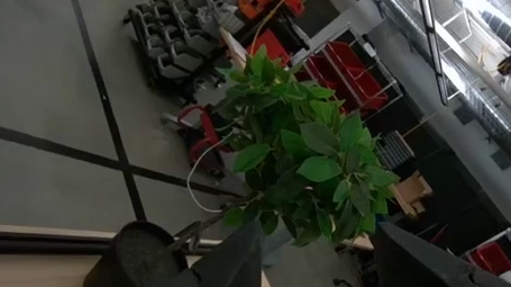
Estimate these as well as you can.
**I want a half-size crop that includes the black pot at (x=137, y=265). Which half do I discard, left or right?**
right

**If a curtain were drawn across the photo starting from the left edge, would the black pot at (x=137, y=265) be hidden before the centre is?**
yes

